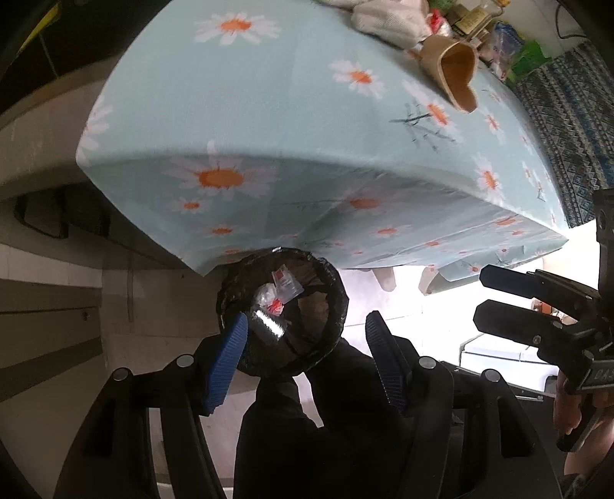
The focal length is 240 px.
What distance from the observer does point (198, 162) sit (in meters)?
0.10

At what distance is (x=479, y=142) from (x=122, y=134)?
0.28 metres

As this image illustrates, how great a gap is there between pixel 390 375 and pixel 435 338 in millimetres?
1355

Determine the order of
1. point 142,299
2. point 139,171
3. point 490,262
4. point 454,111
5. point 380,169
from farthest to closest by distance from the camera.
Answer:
1. point 142,299
2. point 490,262
3. point 454,111
4. point 380,169
5. point 139,171

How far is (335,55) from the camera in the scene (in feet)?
0.40

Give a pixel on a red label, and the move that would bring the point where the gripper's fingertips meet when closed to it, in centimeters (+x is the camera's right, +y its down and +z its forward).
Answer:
(286,282), offset (-4.6, 2.0, 36.8)

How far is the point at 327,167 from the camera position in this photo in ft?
0.38

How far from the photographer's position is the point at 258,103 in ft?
0.33

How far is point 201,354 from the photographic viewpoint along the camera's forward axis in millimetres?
84

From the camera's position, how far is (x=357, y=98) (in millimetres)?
120

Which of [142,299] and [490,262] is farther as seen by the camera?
[142,299]

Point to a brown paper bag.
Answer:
[456, 73]

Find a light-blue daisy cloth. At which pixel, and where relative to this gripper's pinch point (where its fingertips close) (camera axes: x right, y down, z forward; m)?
(268, 114), offset (-0.019, -0.104, -0.031)

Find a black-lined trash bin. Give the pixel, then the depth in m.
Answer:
[338,307], 0.461 m

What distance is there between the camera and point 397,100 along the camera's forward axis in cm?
13.2

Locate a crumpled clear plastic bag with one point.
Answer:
[265, 297]

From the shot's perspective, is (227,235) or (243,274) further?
(243,274)

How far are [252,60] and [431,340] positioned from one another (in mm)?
1418

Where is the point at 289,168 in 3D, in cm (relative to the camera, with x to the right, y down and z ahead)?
(-1.0, -4.5, 11.4)

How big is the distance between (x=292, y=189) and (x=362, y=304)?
3.251ft

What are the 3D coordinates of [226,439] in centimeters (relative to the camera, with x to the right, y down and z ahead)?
(-35.1, 79.0, 75.3)

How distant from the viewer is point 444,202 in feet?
0.54

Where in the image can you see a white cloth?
(388, 19)
